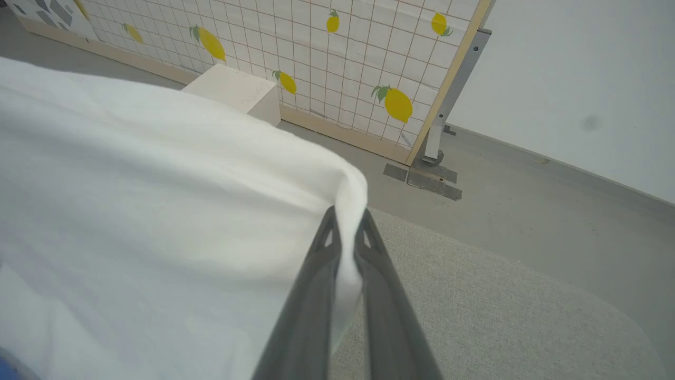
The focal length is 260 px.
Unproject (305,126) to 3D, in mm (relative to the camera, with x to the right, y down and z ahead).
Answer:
(-110, -215, 892)

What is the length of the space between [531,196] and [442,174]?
285 mm

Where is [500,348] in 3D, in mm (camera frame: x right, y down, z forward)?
(155, 152, 241)

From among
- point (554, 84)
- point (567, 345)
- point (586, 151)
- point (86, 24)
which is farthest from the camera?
point (86, 24)

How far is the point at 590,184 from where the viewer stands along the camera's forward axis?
851 mm

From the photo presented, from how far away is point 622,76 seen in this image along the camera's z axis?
0.592 metres

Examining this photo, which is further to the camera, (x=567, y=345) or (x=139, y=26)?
(x=139, y=26)

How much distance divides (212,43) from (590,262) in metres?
1.260

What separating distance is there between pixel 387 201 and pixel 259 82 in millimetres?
535

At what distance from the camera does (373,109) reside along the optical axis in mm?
731

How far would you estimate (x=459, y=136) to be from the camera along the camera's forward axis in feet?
3.072

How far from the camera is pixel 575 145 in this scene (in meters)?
0.765

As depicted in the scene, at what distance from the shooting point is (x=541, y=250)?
69.8 centimetres

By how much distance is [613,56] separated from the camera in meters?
0.573

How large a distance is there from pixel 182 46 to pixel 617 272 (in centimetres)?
146.9

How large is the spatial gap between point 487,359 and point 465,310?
44 mm

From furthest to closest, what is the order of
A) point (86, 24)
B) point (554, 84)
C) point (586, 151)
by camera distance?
point (86, 24) > point (586, 151) > point (554, 84)

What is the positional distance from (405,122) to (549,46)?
0.385m

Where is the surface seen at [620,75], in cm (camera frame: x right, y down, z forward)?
(69.0, -27.7, 59.2)

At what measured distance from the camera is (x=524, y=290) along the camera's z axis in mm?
286

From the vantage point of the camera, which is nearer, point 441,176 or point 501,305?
point 501,305

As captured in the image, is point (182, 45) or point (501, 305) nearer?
point (501, 305)

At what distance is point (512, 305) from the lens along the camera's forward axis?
27.0cm
